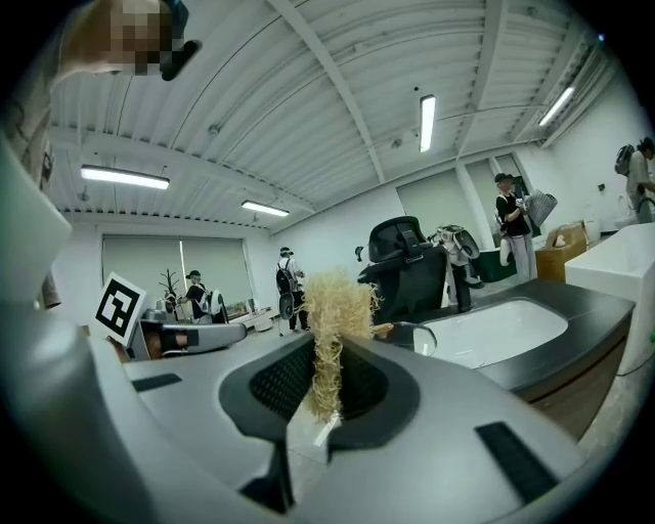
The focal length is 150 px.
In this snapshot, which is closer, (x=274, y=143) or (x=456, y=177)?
(x=274, y=143)

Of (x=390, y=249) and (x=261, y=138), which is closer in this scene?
(x=390, y=249)

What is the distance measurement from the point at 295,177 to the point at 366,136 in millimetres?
1546

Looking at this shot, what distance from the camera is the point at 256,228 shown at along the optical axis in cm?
473.1

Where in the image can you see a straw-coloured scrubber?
[332,307]

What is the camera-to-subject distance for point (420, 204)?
3.259 meters

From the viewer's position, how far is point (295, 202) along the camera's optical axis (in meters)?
3.580

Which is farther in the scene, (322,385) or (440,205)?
(440,205)

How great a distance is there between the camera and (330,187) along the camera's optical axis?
358.2 centimetres

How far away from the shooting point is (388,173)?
3.303m

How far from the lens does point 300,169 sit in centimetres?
264.0

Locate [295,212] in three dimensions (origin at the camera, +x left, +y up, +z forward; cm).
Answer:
(90.9, 135.6, 444.2)

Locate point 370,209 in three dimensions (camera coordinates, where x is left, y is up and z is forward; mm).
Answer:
(-1159, 1255, 3797)

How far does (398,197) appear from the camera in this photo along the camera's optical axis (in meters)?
3.466

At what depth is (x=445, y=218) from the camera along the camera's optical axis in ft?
9.882

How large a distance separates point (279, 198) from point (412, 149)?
9.675ft

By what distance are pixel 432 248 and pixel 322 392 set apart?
31.83 inches

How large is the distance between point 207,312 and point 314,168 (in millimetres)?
3842

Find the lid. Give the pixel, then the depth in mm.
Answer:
[415, 337], 436 mm
